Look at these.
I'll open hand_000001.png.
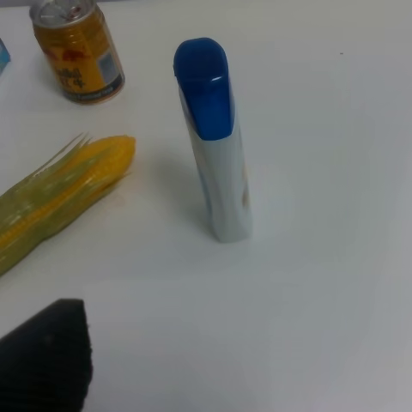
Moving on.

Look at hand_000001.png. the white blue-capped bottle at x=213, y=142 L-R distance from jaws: 0.041 m to the left
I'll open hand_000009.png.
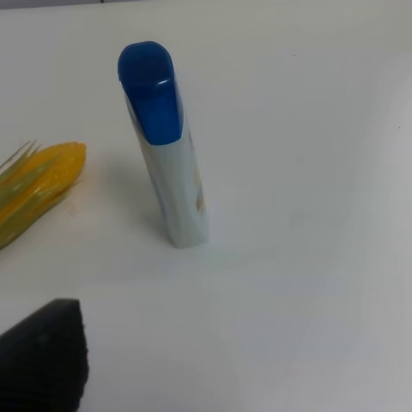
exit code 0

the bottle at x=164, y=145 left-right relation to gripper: left
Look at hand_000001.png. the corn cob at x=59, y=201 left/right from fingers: 0.176 m to the left
